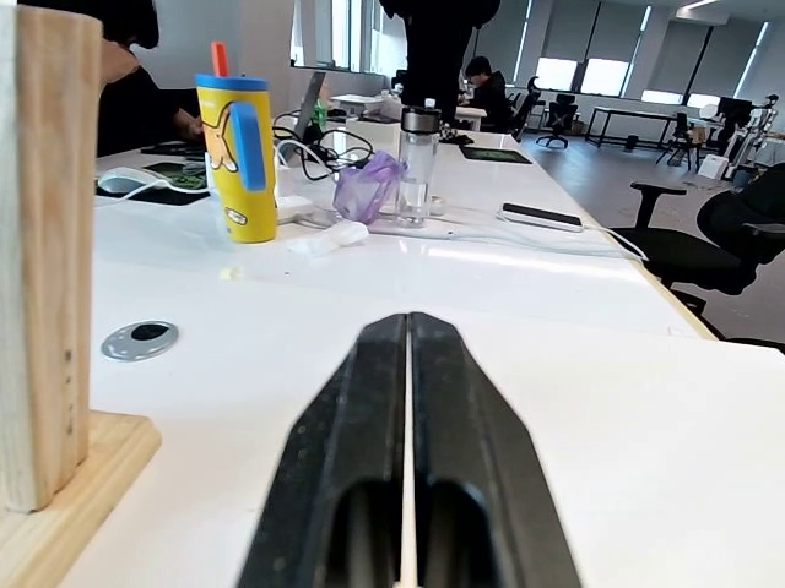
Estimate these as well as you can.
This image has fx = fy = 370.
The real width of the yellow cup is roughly 0.074 m.
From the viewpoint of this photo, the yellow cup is 0.414 m away.
